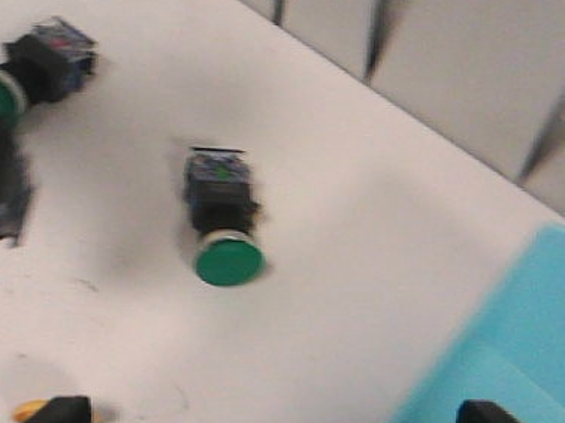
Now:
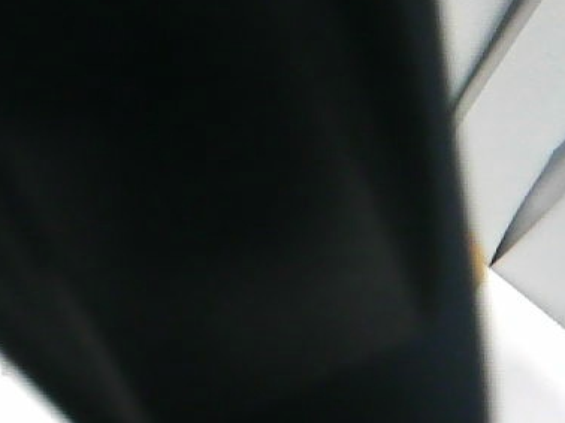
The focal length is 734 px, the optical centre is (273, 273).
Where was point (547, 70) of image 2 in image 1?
out of view
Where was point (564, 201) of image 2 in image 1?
[414, 3]
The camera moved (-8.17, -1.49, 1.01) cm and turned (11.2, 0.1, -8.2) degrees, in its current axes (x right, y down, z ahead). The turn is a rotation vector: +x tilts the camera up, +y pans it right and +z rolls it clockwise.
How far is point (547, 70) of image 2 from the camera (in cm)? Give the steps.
Same point in image 1: out of view, so can't triangulate
Depth ≈ 42.4 cm
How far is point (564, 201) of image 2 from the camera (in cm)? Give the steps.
Same point in image 1: (414, 3)
Lens distortion: small
Corrected for the turn = (414, 3) rotated by (-11.2, -0.1, 8.2) degrees = (431, 178)
Disparity in x = 431 − 564 = -133 px
Pixels from centre = 431 − 273 = 158 px
Depth = (focal length × move right − pixels from centre × move ahead) / disparity = (734 × (-8.17) − 158 × 1.01) / (-133) = (-5996.78 − 159.58) / (-133) = -6156.36 / (-133) = 46.3 cm
